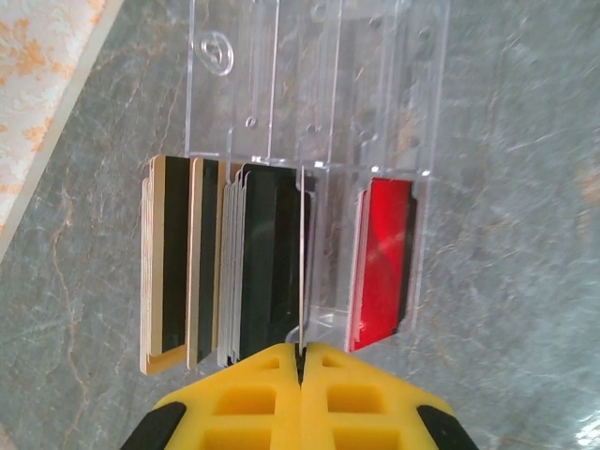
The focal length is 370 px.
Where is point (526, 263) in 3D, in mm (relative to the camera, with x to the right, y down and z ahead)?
(130, 21, 206)

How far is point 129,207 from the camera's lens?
0.313m

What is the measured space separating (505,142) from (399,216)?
0.073m

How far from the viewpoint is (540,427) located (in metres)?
0.210

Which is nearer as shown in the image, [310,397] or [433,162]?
[310,397]

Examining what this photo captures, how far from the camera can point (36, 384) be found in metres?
0.385

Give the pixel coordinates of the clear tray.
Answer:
(309,83)

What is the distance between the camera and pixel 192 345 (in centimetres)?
15.4

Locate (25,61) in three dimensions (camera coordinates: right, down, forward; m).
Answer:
(-0.228, -0.139, 0.309)

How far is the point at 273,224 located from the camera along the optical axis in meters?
0.171

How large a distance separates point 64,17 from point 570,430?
1.522 feet

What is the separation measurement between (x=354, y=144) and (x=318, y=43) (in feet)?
0.233

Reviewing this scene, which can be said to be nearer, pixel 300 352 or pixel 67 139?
pixel 300 352

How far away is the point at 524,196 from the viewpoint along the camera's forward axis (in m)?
0.203

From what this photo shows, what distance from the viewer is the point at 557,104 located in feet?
0.635

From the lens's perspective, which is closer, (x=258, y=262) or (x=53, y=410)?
(x=258, y=262)

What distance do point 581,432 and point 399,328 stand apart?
109mm

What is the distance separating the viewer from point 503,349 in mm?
214
